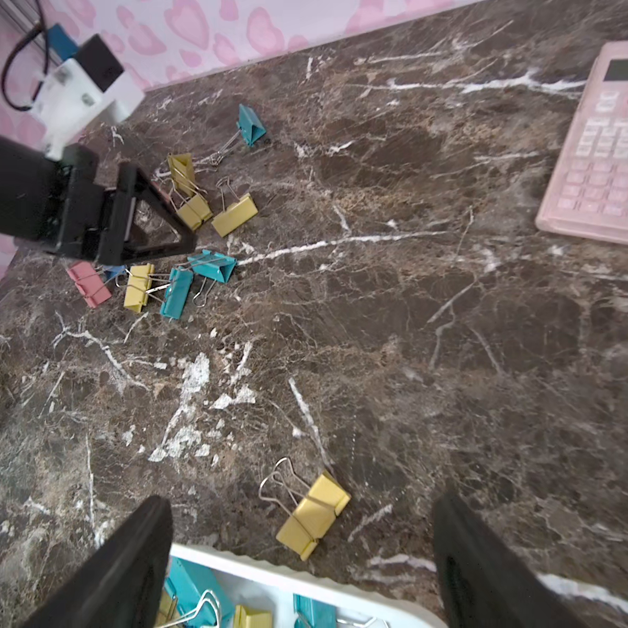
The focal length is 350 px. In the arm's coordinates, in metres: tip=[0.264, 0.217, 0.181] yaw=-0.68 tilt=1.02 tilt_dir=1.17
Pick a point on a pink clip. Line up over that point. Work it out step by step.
Pink clip: pixel (88, 282)
Where the gripper would land: (402, 519)
Offset right in the picture ≈ -0.332 m
Offset up in the picture ≈ 0.231 m
Picture right, in the arm's axes = (cos(yaw), sin(yaw)) = (cos(-0.68), sin(-0.68)) = (0.778, -0.629)
Picture up, in the arm's axes = (-sin(yaw), cos(yaw)) = (0.629, 0.778)
Move = offset right × picture right + offset up × picture up = -0.332 × (0.778, -0.629) + 0.231 × (0.629, 0.778) = (-0.113, 0.389) m
Goal = tip + move = (0.264, 0.217) + (-0.113, 0.389) = (0.151, 0.606) m
Length of the move = √((-0.113)² + 0.389²) = 0.405 m
Lined up to begin with (within 0.02 m)? 0.405 ≥ 0.02, so no
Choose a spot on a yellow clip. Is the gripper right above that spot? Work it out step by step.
Yellow clip: pixel (141, 273)
Where the gripper would land: (402, 519)
Offset right in the picture ≈ -0.263 m
Offset up in the picture ≈ 0.233 m
Picture right, in the arm's axes = (cos(yaw), sin(yaw)) = (cos(-0.68), sin(-0.68)) = (0.778, -0.629)
Picture up, in the arm's axes = (-sin(yaw), cos(yaw)) = (0.629, 0.778)
Move = offset right × picture right + offset up × picture up = -0.263 × (0.778, -0.629) + 0.233 × (0.629, 0.778) = (-0.058, 0.347) m
Goal = tip + move = (0.264, 0.217) + (-0.058, 0.347) = (0.206, 0.564) m
Length of the move = √((-0.058)² + 0.347²) = 0.352 m
Lined up (within 0.02 m)? 0.352 ≥ 0.02, so no
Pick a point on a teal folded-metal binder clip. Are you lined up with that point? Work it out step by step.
Teal folded-metal binder clip: pixel (211, 265)
Where the gripper would land: (402, 519)
Offset right in the picture ≈ -0.164 m
Offset up in the picture ≈ 0.219 m
Picture right, in the arm's axes = (cos(yaw), sin(yaw)) = (cos(-0.68), sin(-0.68)) = (0.778, -0.629)
Picture up, in the arm's axes = (-sin(yaw), cos(yaw)) = (0.629, 0.778)
Move = offset right × picture right + offset up × picture up = -0.164 × (0.778, -0.629) + 0.219 × (0.629, 0.778) = (0.010, 0.274) m
Goal = tip + move = (0.264, 0.217) + (0.010, 0.274) = (0.274, 0.491) m
Length of the move = √(0.010² + 0.274²) = 0.274 m
Lined up (within 0.02 m)? 0.274 ≥ 0.02, so no
